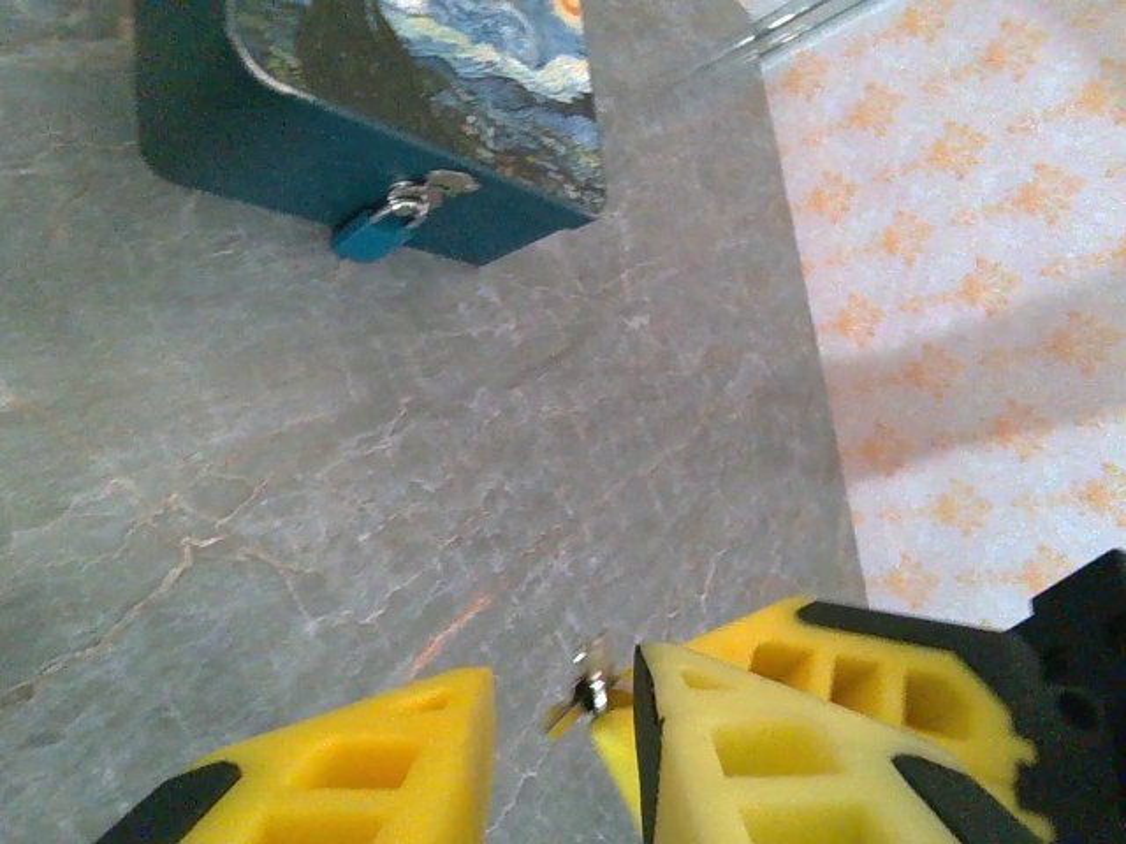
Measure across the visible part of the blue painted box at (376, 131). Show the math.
True size ≈ 18.4 cm
Endpoints: (139, 131), (597, 131)
Apparent size = 597 - 139 = 458 px
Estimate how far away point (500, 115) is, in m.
0.27
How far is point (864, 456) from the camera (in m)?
0.75
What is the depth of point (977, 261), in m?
0.68
